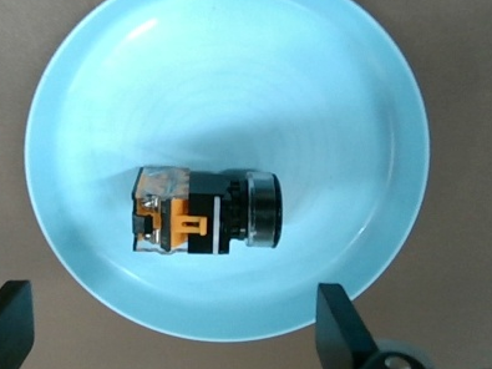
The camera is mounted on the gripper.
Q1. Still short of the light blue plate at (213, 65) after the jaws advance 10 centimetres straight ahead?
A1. No

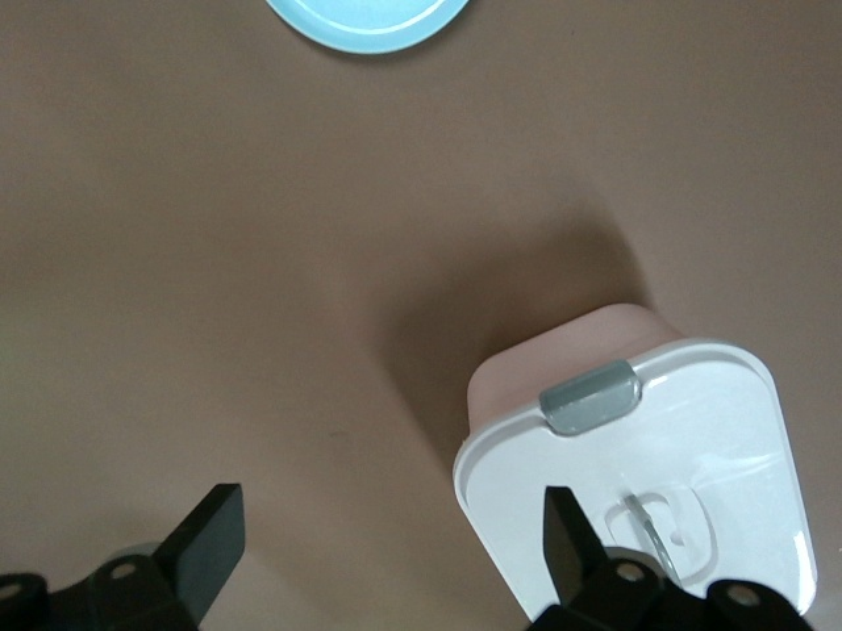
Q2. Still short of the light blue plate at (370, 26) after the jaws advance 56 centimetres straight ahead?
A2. No

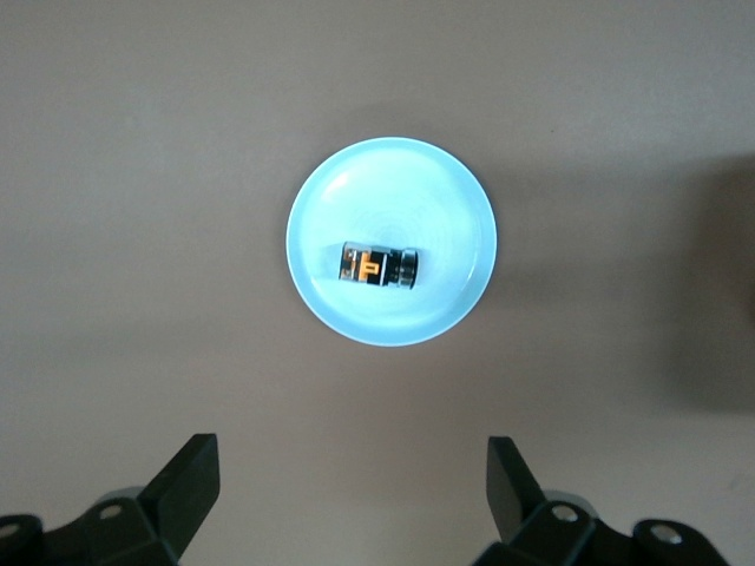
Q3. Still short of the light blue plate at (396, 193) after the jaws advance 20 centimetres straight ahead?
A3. Yes

